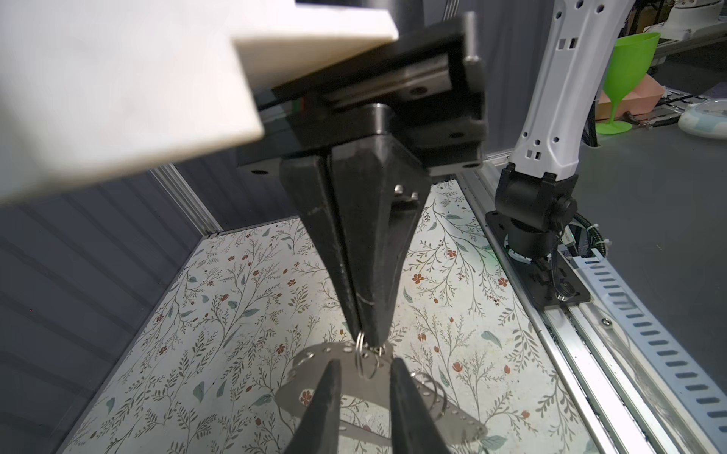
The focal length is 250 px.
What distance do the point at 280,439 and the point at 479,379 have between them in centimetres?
25.9

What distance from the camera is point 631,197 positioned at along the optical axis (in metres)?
0.44

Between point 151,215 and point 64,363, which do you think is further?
point 151,215

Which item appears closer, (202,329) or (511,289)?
(511,289)

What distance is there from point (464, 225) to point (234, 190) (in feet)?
2.01

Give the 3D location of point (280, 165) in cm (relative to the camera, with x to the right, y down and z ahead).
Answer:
(-3.2, -2.2, 9.9)

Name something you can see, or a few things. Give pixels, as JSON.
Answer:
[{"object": "keyring", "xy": [444, 395]}]

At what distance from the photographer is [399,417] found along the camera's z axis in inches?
2.77

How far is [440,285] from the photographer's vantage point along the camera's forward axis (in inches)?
16.52

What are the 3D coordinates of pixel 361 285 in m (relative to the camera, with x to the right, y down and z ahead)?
(-0.001, 0.021, 0.100)

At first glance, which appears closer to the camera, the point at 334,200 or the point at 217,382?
the point at 334,200

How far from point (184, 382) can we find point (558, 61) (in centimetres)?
65.1

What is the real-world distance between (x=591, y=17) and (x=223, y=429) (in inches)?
23.97

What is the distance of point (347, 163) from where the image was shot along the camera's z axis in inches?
3.34

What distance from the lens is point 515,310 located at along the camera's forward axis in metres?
0.36

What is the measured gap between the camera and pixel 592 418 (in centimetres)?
26.4

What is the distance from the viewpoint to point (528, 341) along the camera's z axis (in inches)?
12.94

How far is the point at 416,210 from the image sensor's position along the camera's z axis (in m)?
0.12
